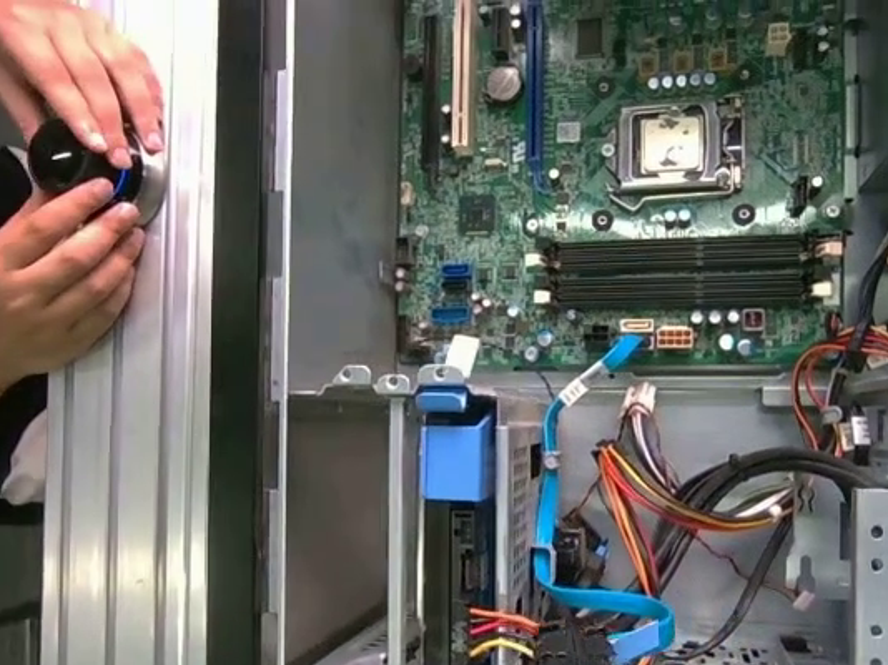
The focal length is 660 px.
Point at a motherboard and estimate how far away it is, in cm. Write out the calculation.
Position in the image: (622, 165)
Edges: (401, 185), (843, 185)
Span in the image = 843 - 401 = 442 px
Physical span ≈ 24.4 cm
Distance = focal length × physical span / span in the image = 660 × 24.4 / 442 = 36.4 cm
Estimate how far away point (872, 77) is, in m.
0.337
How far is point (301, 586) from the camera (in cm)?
28.4
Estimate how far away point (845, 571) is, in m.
0.298
